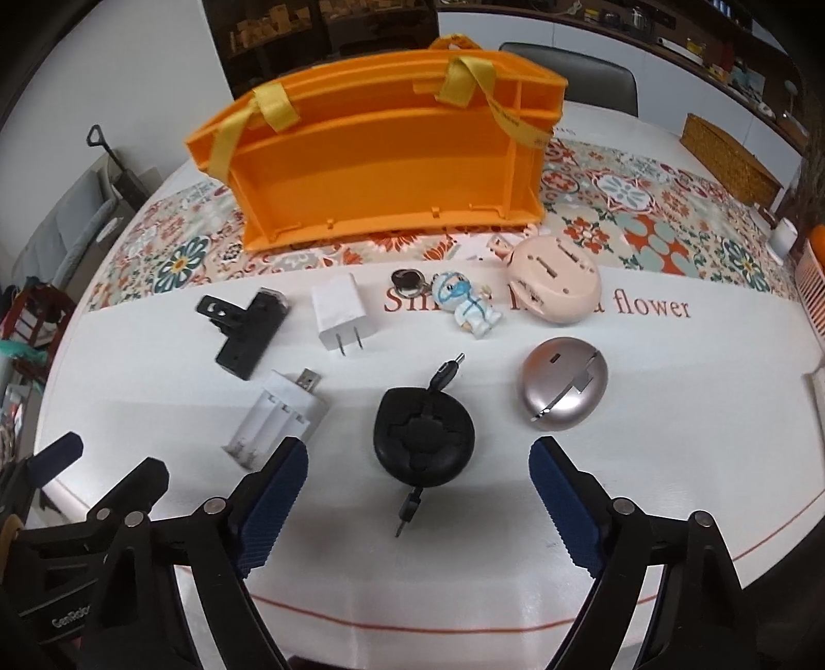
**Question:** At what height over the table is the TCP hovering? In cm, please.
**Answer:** I'd estimate 5.5 cm.

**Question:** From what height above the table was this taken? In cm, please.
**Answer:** It's 18.6 cm up.

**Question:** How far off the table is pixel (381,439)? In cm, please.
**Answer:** Its height is 2.2 cm.

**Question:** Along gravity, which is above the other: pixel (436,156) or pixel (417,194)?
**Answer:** It's pixel (436,156).

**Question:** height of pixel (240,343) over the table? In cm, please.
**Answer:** It's 2.1 cm up.

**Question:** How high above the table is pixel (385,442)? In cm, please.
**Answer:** Its height is 2.3 cm.

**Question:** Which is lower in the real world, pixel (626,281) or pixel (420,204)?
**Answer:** It's pixel (626,281).

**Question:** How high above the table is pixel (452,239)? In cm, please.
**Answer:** Its height is 0.0 cm.

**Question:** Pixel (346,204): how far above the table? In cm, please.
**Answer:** Its height is 3.5 cm.

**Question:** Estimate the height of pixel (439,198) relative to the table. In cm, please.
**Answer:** Its height is 3.2 cm.

